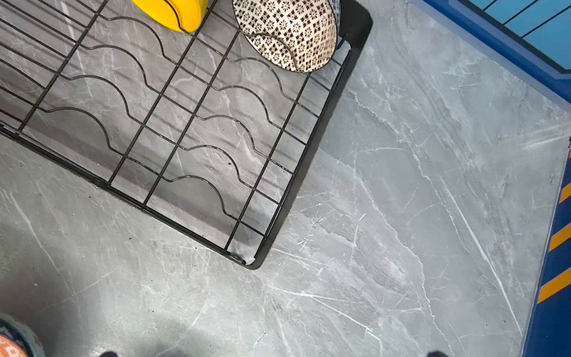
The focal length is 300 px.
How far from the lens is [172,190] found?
312 mm

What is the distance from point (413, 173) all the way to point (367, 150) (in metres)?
0.071

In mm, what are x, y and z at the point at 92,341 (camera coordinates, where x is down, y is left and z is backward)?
(151, 191, -277)

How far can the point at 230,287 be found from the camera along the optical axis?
0.317 m

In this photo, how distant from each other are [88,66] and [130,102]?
5.4 cm

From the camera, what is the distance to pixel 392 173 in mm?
389

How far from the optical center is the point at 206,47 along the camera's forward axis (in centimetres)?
33.7

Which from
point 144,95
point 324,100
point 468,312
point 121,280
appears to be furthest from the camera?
point 468,312

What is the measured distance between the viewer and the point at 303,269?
0.340 metres

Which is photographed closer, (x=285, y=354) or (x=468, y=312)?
(x=285, y=354)

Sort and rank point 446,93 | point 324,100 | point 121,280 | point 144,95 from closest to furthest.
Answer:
point 121,280 → point 144,95 → point 324,100 → point 446,93

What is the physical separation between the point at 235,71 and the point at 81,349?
311 millimetres

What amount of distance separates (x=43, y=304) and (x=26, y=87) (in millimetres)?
201

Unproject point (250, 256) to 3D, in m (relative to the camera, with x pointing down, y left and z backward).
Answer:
(0.082, 0.040, -0.322)

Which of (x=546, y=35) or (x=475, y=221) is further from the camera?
(x=546, y=35)

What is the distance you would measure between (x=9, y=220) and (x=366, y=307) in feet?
1.276

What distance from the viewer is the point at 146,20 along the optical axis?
0.332 metres

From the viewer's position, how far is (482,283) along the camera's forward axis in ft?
1.308

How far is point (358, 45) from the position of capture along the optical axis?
337 millimetres

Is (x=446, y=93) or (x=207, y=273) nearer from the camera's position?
(x=207, y=273)

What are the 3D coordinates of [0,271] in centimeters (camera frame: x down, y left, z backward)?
(8.3, 27.1, -26.8)

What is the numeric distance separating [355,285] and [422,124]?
22.4cm

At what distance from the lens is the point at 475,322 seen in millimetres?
386
